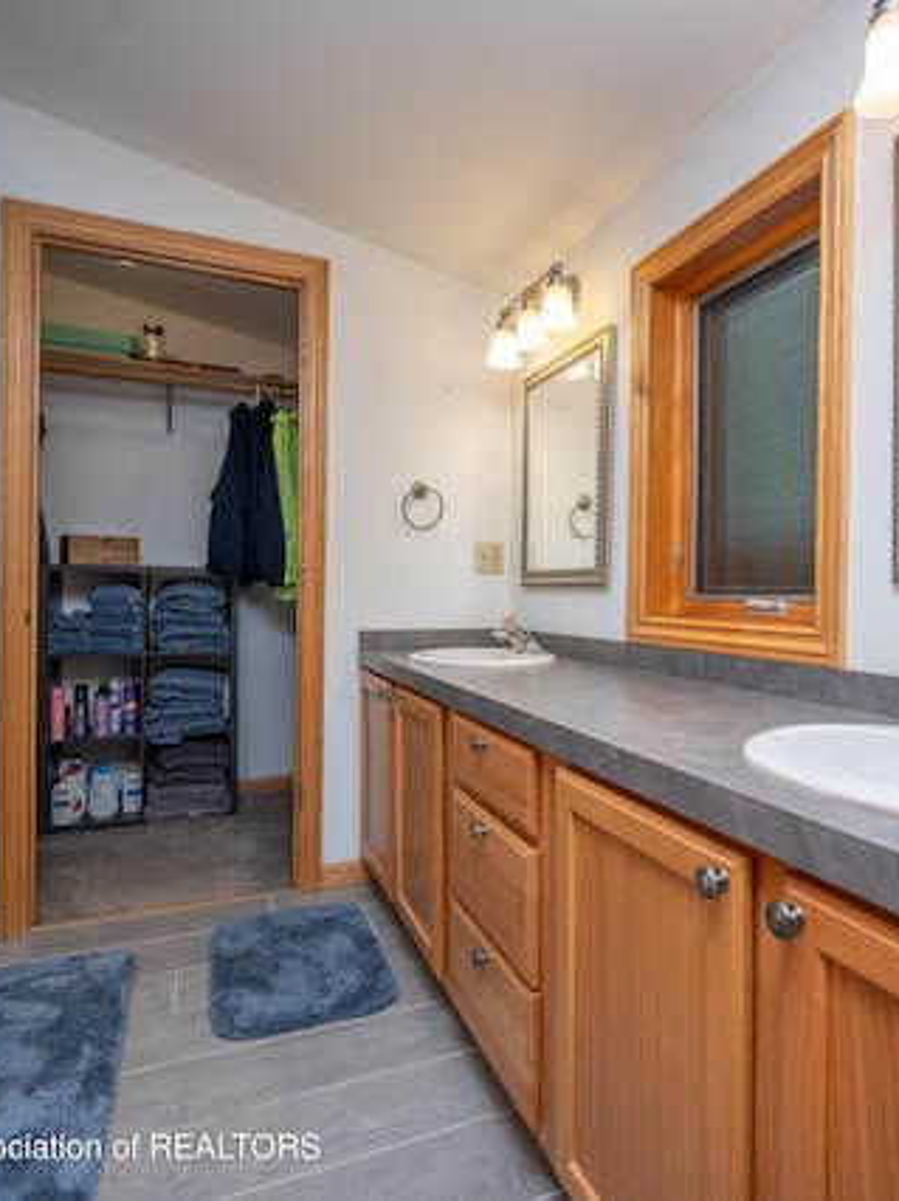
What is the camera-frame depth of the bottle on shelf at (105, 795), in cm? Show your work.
Edge pixels: (102, 763), (102, 821)
Real size parallel to the image plane ≈ 24.4 cm
Size in the image = 821 − 763 = 58 px
Focal length ≈ 690 px
Depth = focal length × real size ÷ size in the image = 690 × 24.4 ÷ 58 = 290.3 cm
